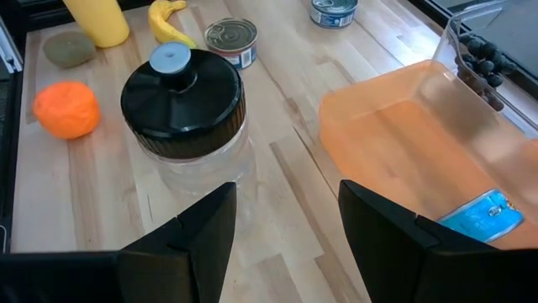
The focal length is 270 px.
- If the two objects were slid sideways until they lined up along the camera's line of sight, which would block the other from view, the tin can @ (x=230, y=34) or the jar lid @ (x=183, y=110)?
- the jar lid
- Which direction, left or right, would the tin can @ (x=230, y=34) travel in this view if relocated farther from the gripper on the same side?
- left
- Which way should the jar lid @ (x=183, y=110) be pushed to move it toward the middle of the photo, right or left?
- right
